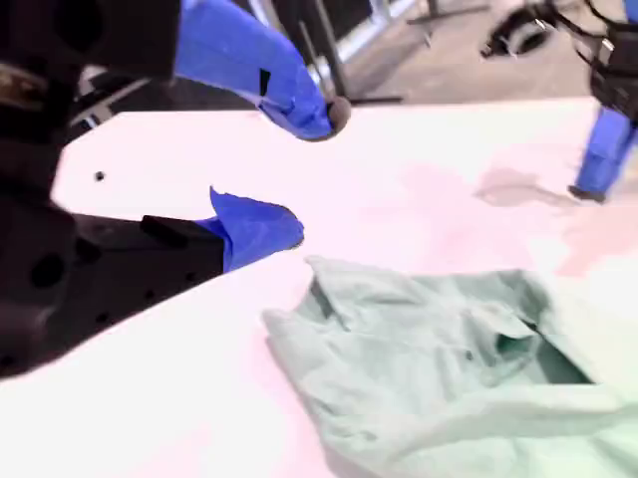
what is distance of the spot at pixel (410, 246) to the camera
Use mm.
274mm, roughly.

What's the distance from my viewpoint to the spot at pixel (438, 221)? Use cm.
28cm.

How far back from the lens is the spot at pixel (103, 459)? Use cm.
About 24cm.

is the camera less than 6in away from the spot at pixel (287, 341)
no

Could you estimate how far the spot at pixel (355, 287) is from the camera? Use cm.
That's 23cm.

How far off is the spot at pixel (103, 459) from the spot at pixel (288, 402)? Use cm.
The distance is about 11cm.

